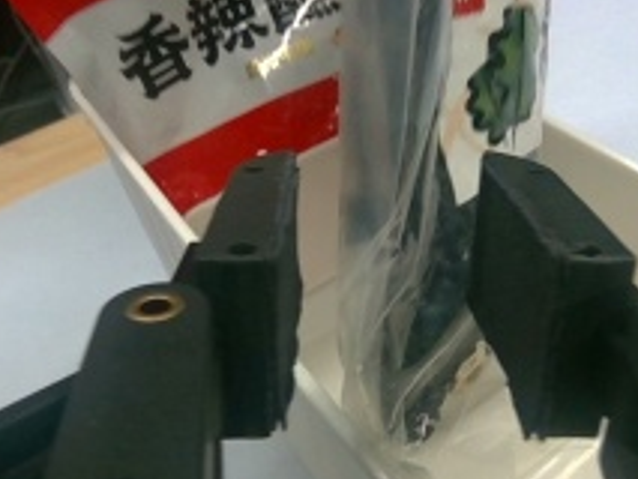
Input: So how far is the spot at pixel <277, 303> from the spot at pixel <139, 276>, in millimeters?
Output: 205 millimetres
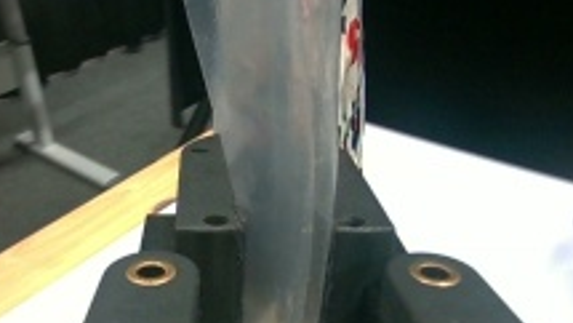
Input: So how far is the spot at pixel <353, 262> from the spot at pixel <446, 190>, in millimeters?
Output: 508 millimetres
